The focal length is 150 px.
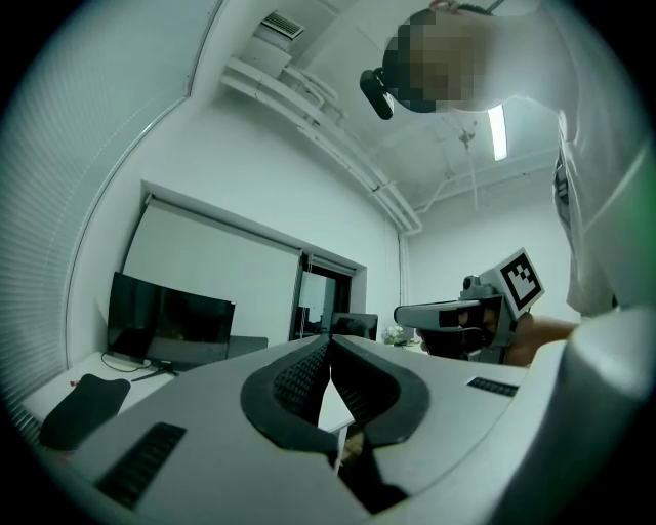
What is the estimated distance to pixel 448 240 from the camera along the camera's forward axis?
234.3 centimetres

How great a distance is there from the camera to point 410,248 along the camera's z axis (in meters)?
2.846

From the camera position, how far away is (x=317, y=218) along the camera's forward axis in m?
1.515

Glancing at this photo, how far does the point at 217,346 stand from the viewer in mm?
670

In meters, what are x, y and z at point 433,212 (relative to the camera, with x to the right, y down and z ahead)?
(2.084, -0.953, 2.643)

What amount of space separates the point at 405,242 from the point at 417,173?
130.3 cm

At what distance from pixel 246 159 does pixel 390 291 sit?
2.442m

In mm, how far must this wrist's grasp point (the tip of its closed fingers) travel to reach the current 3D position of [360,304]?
1861

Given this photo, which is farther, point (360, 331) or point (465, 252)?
point (465, 252)

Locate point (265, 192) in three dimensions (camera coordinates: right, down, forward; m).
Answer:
(-0.518, -0.577, 1.185)

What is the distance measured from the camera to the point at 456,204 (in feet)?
7.598

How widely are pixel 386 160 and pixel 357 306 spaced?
7.483ft

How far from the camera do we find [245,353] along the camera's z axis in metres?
0.830

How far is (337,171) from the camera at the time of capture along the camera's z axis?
1.903m

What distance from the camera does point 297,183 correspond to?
1.429 meters

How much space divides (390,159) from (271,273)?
2.435 meters

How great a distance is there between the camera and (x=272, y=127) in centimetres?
131.1

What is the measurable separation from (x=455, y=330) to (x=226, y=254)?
129.2cm

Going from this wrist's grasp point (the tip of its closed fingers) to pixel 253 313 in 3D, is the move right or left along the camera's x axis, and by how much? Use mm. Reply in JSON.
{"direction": "left", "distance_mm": 591}

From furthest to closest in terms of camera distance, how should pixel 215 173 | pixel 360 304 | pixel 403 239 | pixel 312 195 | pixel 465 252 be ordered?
pixel 403 239 → pixel 465 252 → pixel 360 304 → pixel 312 195 → pixel 215 173

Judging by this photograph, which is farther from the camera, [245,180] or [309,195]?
[309,195]

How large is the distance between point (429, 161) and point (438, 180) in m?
0.510

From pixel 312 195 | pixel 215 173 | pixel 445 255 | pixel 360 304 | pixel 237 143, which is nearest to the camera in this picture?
pixel 215 173

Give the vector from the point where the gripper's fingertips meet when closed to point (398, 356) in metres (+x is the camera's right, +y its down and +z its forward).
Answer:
(0.028, -0.005, -0.042)

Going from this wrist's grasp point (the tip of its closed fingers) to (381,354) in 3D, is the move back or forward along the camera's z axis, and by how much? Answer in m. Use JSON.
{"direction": "back", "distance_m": 0.037}

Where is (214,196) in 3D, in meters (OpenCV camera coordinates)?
(-0.797, -0.456, 0.903)

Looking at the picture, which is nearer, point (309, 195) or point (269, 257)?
point (269, 257)
